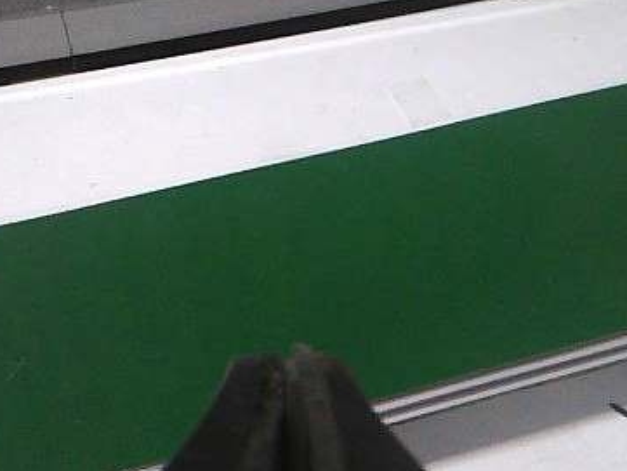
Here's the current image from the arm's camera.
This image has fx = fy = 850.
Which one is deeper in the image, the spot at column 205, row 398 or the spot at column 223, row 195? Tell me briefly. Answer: Looks like the spot at column 223, row 195.
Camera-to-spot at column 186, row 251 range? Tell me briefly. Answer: Close to 406 mm.
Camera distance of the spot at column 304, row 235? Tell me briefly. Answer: About 412 mm.
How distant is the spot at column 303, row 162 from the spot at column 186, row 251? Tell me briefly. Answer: Roughly 82 mm.
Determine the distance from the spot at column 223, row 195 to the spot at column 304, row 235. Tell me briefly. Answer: About 49 mm, straight-line.
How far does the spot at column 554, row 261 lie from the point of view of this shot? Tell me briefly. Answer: Somewhere near 401 mm.
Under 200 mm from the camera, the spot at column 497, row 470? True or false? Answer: false
